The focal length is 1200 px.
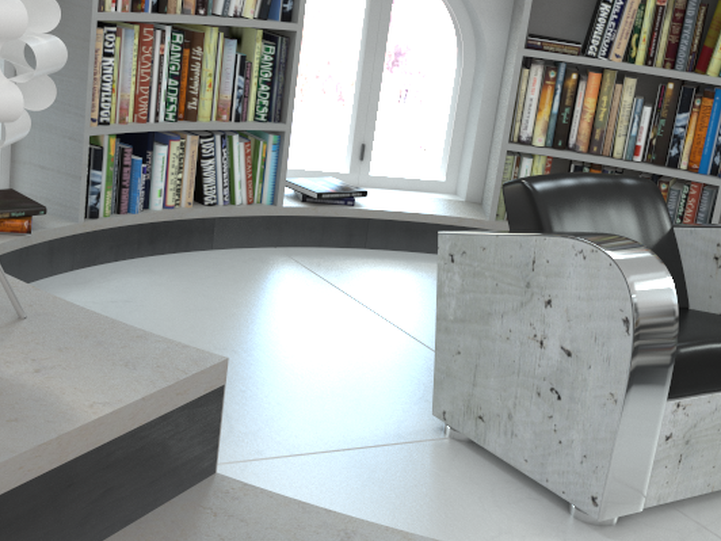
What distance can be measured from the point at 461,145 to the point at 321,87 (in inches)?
1047

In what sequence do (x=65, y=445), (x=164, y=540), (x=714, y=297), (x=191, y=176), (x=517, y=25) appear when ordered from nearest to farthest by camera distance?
(x=65, y=445), (x=164, y=540), (x=714, y=297), (x=191, y=176), (x=517, y=25)

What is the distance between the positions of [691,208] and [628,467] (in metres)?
2.41

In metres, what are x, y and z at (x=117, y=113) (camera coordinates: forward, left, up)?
(4.30, 0.87, 0.56)

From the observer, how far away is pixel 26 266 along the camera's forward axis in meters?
4.02

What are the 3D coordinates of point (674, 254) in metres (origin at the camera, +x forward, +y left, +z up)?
(3.39, -0.88, 0.05)

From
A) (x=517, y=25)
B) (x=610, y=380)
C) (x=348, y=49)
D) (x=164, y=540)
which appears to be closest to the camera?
(x=164, y=540)

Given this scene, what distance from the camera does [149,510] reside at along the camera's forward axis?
155 centimetres

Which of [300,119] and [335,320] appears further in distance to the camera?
[300,119]

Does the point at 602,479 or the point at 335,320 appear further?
the point at 335,320

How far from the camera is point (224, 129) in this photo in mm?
4627

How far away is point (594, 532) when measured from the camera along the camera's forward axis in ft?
9.25

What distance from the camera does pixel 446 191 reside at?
220 inches

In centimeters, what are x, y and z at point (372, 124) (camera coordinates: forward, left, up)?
(540, -5, 65)

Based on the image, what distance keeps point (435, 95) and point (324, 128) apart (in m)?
3.23

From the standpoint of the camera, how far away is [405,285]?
463 cm

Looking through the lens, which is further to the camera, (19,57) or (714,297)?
(714,297)

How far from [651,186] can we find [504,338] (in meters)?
0.75

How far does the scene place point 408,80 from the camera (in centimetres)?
3245

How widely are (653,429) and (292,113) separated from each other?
7.88 ft

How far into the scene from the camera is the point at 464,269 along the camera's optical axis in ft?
10.4

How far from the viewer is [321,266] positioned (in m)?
4.74

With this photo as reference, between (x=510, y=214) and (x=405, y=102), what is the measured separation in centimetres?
2966
